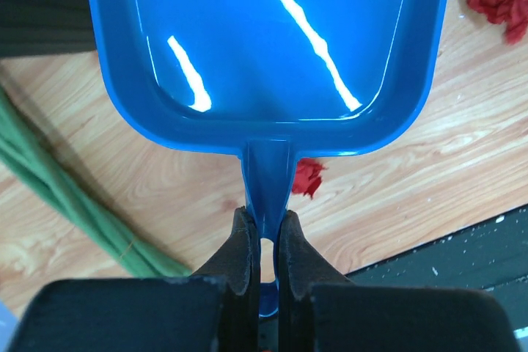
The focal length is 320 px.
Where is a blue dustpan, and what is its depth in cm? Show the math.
Pixel: (273, 82)
Edges: (127, 121), (413, 121)
Apparent size = 413 - 127 = 286 px
Physical size: about 10.5 cm
Distance = focal length * physical size / apparent size = 320 * 10.5 / 286 = 11.7 cm
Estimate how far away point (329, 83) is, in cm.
12.9
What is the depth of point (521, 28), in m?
0.21
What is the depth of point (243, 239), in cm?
10.3
